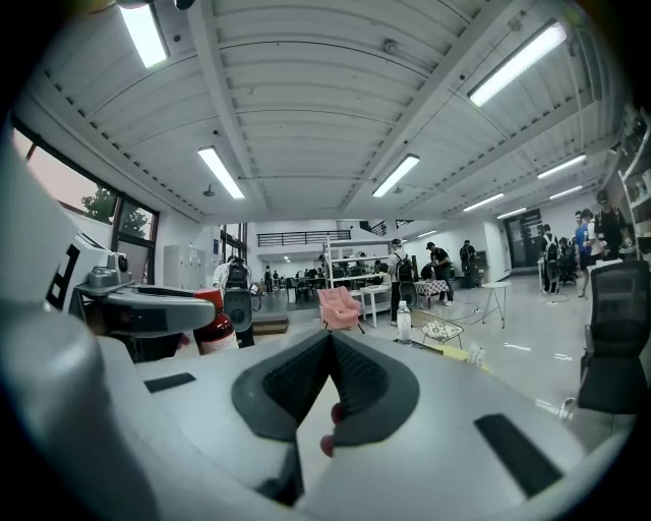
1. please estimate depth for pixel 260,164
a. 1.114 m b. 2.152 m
b
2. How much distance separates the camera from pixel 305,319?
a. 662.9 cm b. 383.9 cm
b
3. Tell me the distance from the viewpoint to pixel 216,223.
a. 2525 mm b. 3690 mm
b
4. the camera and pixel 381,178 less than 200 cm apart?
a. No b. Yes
a
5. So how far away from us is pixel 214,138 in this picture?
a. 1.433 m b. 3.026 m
a
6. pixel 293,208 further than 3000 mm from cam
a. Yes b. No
a
